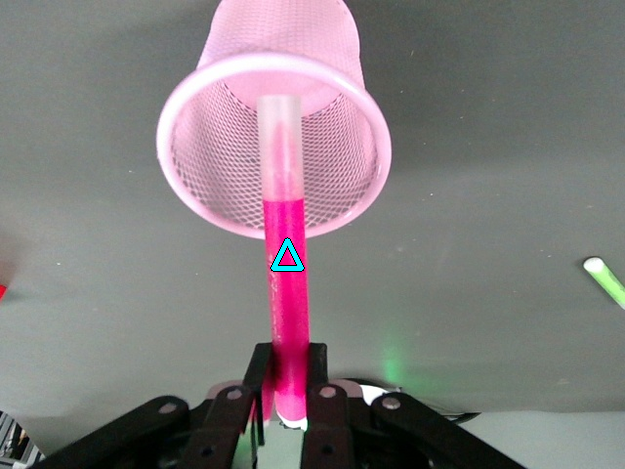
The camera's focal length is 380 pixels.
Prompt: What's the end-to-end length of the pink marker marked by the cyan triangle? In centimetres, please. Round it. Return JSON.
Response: {"result_cm": 13}

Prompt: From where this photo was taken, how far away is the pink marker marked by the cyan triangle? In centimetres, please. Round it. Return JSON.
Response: {"result_cm": 14}

